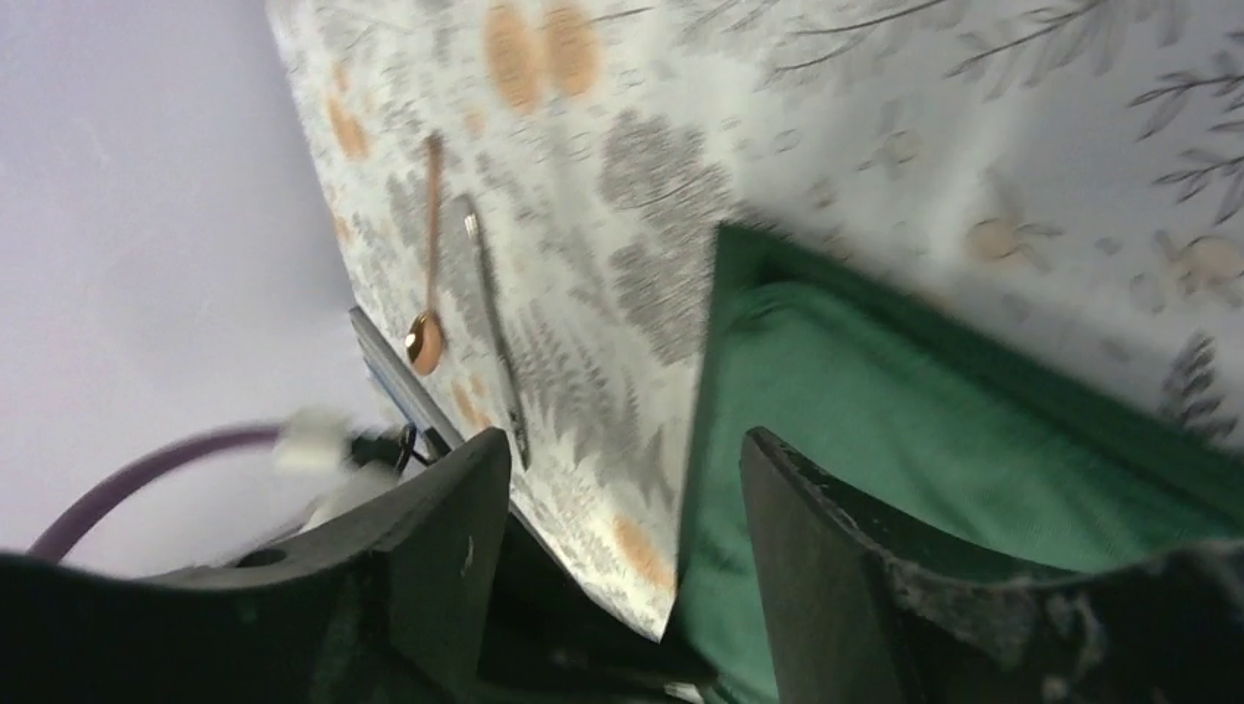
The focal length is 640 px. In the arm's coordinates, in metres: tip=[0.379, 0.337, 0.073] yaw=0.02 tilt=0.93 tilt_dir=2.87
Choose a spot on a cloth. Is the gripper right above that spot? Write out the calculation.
Cloth: pixel (986, 147)
Going straight down, the gripper lands at: (775, 355)
Gap right in the image ≈ 0.035 m
Gap up in the image ≈ 0.065 m
Image right, in the arm's axes = (cos(yaw), sin(yaw)) = (cos(0.02), sin(0.02)) = (1.000, 0.020)
Image up, in the arm's axes = (-sin(yaw), cos(yaw)) = (-0.020, 1.000)
Move = gap right · image right + gap up · image up = 0.035 · (1.000, 0.020) + 0.065 · (-0.020, 1.000) = (0.034, 0.066) m
Target = tip + move = (0.379, 0.337) + (0.034, 0.066) = (0.413, 0.403) m
Distance to move = √(0.034² + 0.066²) = 0.074 m
Lined up (within 0.02 m)? 0.074 ≥ 0.02, so no
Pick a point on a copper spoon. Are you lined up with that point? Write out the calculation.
Copper spoon: pixel (426, 341)
Going straight down, the gripper lands at: (775, 355)
Gap right in the image ≈ -0.306 m
Gap up in the image ≈ -0.162 m, ignoring height (the point only appears above the landing spot because of the viewpoint)
Image right, in the arm's axes = (cos(yaw), sin(yaw)) = (cos(0.02), sin(0.02)) = (1.000, 0.020)
Image up, in the arm's axes = (-sin(yaw), cos(yaw)) = (-0.020, 1.000)
Move = gap right · image right + gap up · image up = -0.306 · (1.000, 0.020) + (-0.162) · (-0.020, 1.000) = (-0.303, -0.168) m
Target = tip + move = (0.379, 0.337) + (-0.303, -0.168) = (0.076, 0.169) m
Distance to move = √((-0.303)² + (-0.168)²) = 0.346 m
Lined up (within 0.02 m)? 0.346 ≥ 0.02, so no
